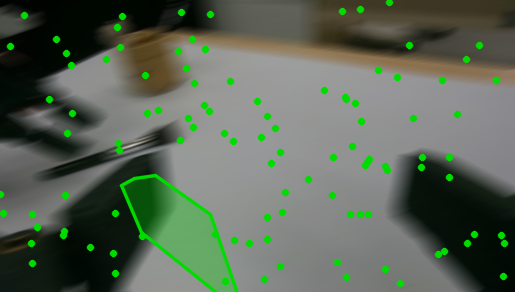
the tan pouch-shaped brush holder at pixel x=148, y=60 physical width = 3.0 inches
